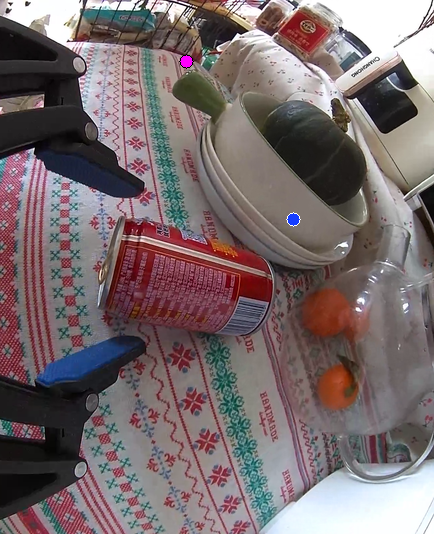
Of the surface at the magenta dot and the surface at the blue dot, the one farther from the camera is the surface at the magenta dot.
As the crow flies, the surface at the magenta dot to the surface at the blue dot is 33.6 cm.
